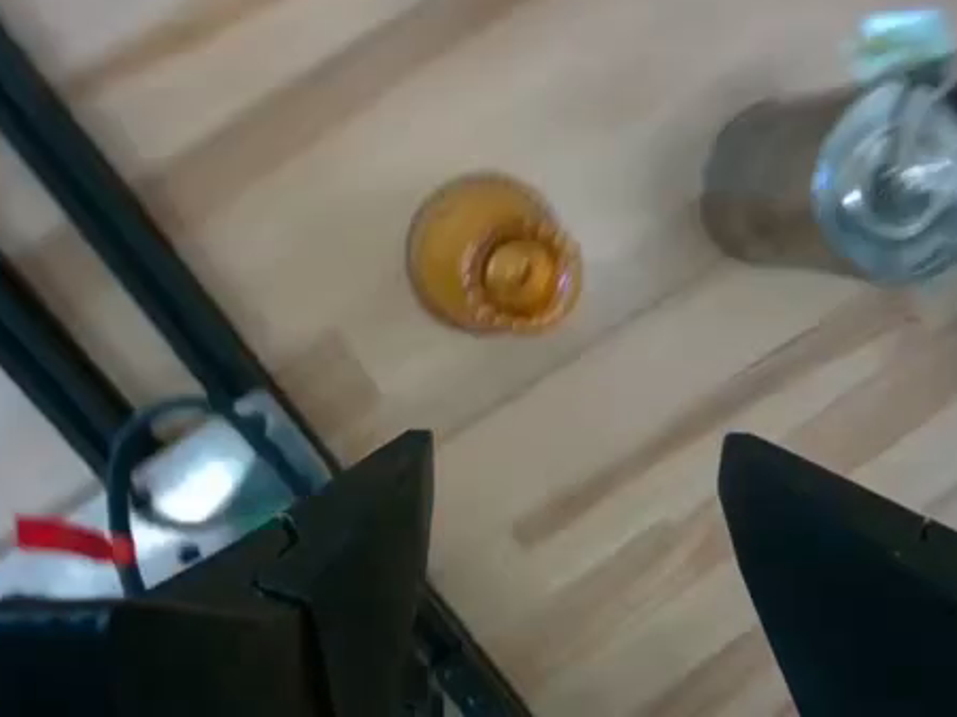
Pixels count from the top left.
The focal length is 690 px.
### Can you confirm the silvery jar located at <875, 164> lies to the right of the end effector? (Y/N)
Y

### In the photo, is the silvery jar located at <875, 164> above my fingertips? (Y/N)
Y.

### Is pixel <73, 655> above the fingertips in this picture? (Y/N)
N.

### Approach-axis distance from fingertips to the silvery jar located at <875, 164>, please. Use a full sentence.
To be level with the silvery jar located at <875, 164>, the gripper must still advance 0.130 metres.

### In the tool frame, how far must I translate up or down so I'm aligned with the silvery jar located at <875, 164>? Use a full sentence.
The up/down move of the end effector in its own frame that lines it up with the silvery jar located at <875, 164> is 0.033 metres up.

